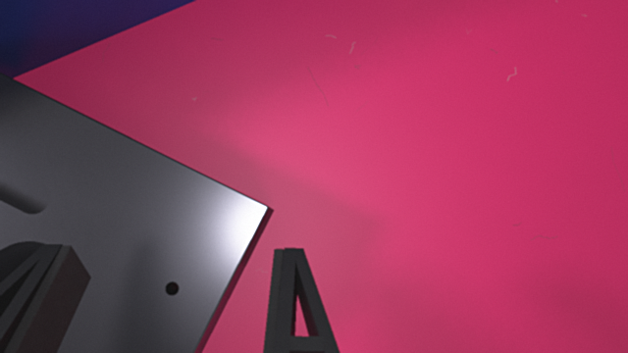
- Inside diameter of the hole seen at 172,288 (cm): 0.4 cm
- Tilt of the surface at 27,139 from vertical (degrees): 90°
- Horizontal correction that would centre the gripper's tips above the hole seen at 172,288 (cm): 1.4 cm
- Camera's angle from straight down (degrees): 7°
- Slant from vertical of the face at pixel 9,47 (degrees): 0°
